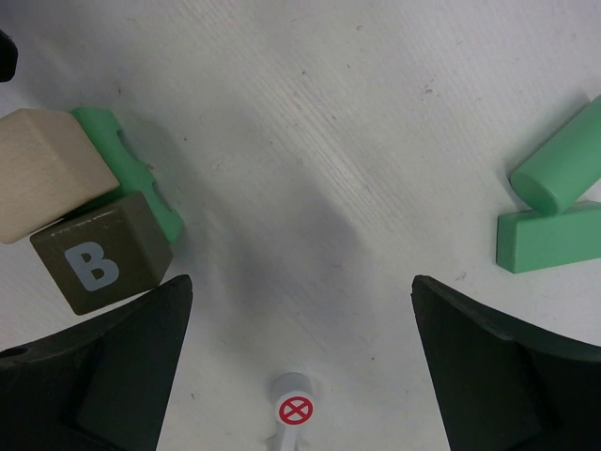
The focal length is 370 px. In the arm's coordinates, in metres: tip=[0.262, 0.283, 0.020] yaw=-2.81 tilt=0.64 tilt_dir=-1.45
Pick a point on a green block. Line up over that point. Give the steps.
Green block: pixel (535, 240)
Where the gripper would land: (294, 249)
Error right in the picture ≈ 0.124 m
Error up in the picture ≈ 0.003 m
Picture right, in the arm's axes = (cos(yaw), sin(yaw)) = (cos(-2.81), sin(-2.81)) = (-0.946, -0.326)
Picture up, in the arm's axes = (-sin(yaw), cos(yaw)) = (0.326, -0.946)
Move = error right × picture right + error up × picture up = 0.124 × (-0.946, -0.326) + 0.003 × (0.326, -0.946) = (-0.116, -0.043) m
New position = tip + move = (0.262, 0.283) + (-0.116, -0.043) = (0.146, 0.240) m
Distance to move = √((-0.116)² + (-0.043)²) = 0.124 m
Lined up before the move (within 0.02 m)? 0.124 ≥ 0.02, so no
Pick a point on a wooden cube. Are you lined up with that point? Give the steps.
Wooden cube: pixel (53, 169)
Where the gripper would land: (294, 249)
Error right in the picture ≈ -0.077 m
Error up in the picture ≈ 0.046 m
Picture right, in the arm's axes = (cos(yaw), sin(yaw)) = (cos(-2.81), sin(-2.81)) = (-0.946, -0.326)
Picture up, in the arm's axes = (-sin(yaw), cos(yaw)) = (0.326, -0.946)
Move = error right × picture right + error up × picture up = -0.077 × (-0.946, -0.326) + 0.046 × (0.326, -0.946) = (0.088, -0.018) m
New position = tip + move = (0.262, 0.283) + (0.088, -0.018) = (0.350, 0.265) m
Distance to move = √(0.088² + (-0.018)²) = 0.090 m
Lined up (within 0.02 m)? 0.090 ≥ 0.02, so no
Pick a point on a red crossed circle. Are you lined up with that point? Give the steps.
Red crossed circle: pixel (295, 409)
Where the gripper would land: (294, 249)
Error right in the picture ≈ -0.002 m
Error up in the picture ≈ -0.083 m
Picture right, in the arm's axes = (cos(yaw), sin(yaw)) = (cos(-2.81), sin(-2.81)) = (-0.946, -0.326)
Picture up, in the arm's axes = (-sin(yaw), cos(yaw)) = (0.326, -0.946)
Move = error right × picture right + error up × picture up = -0.002 × (-0.946, -0.326) + (-0.083) × (0.326, -0.946) = (-0.025, 0.079) m
New position = tip + move = (0.262, 0.283) + (-0.025, 0.079) = (0.237, 0.362) m
Distance to move = √((-0.025)² + 0.079²) = 0.083 m
Lined up (within 0.02 m)? 0.083 ≥ 0.02, so no
